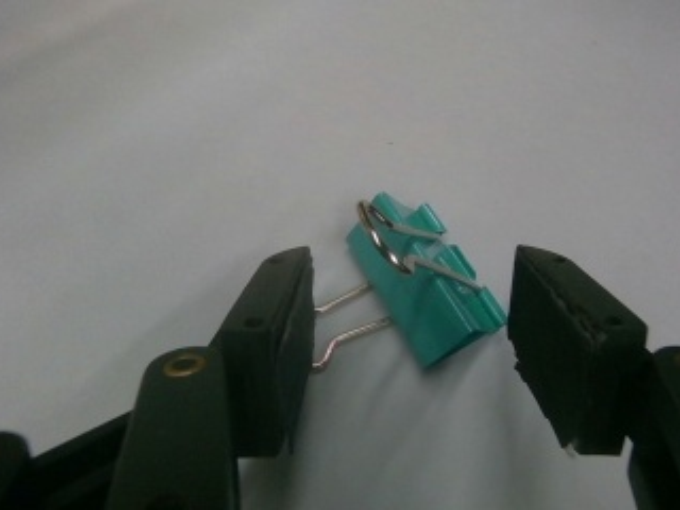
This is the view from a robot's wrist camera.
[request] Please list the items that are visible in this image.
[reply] A binder clip and two gripper fingers
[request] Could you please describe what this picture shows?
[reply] A teal binder clip with silver wire handles rests on a pale surface between two black gripper fingers.
[request] What's the distance between pixel (175, 162) and pixel (485, 302)? [cm] A rough figure will do. Answer in a sentence.
[reply] The actual distance between pixel (175, 162) and pixel (485, 302) is close to 10 centimetres.
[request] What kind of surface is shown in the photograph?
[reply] A plain, pale grey or white surface
[request] How far does the camera sit from pixel (109, 160)? [cm] A rough figure will do. Answer in a sentence.
[reply] Along the camera's viewing axis, pixel (109, 160) is 14 centimetres out.
[request] Can you see whether pixel (3, 132) or the clip at (426, 287) is farther from the camera? Answer in a sentence.
[reply] In terms of distance to the camera, between pixel (3, 132) and the clip at (426, 287) the larger belongs to pixel (3, 132).
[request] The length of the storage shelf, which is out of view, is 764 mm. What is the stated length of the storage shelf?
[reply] 764 mm
